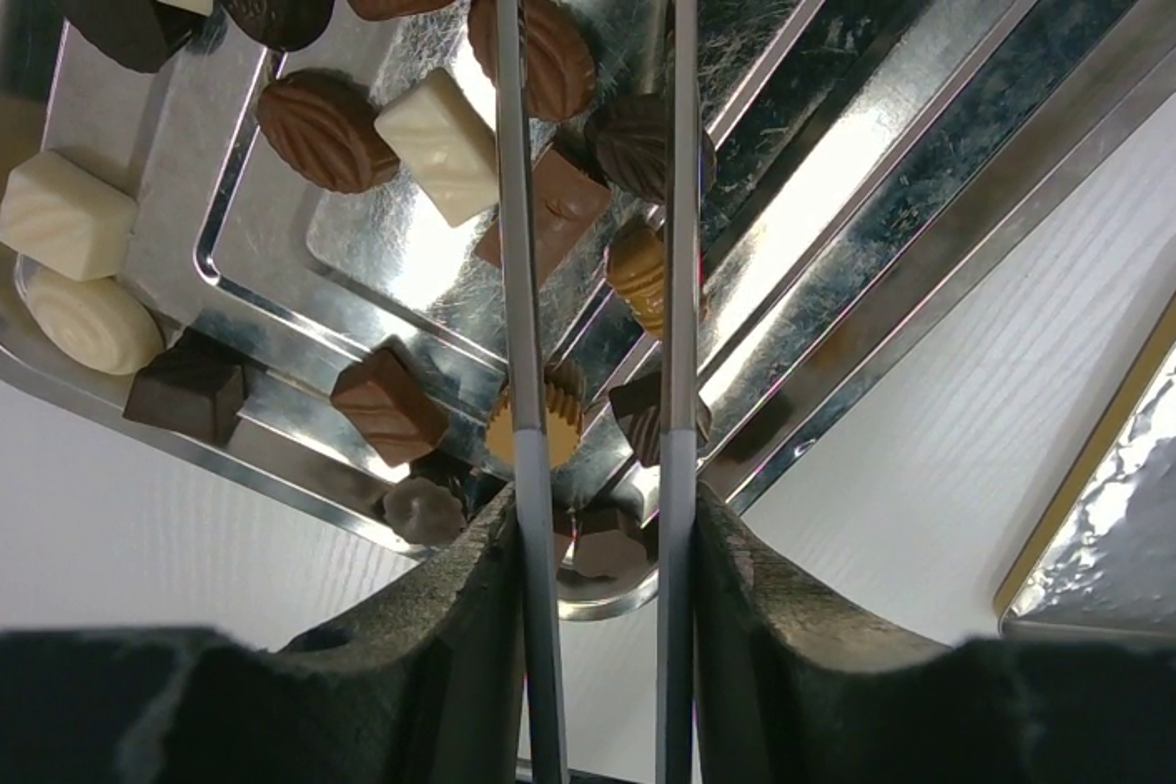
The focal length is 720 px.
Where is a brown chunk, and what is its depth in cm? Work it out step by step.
Position in the image: (385, 403)
Edge pixels: (351, 366), (428, 451)
Size in the image = √((428 - 351)² + (451 - 366)²) = 115 px
Physical size ≈ 3.6 cm
Distance from the camera = focal length · physical size / size in the image = 720 · 3.6 / 115 = 22.5 cm
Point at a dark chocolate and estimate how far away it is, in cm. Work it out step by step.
Position in the image: (315, 115)
Edge pixels: (281, 155), (375, 110)
Size in the image = √((375 - 281)² + (155 - 110)²) = 104 px
Physical size ≈ 2.6 cm
Distance from the camera = focal length · physical size / size in the image = 720 · 2.6 / 104 = 18.0 cm
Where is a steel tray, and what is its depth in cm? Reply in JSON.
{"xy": [914, 117], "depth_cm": 19.0}
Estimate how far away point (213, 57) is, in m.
0.183
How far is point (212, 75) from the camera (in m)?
0.185
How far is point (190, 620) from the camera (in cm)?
31.0
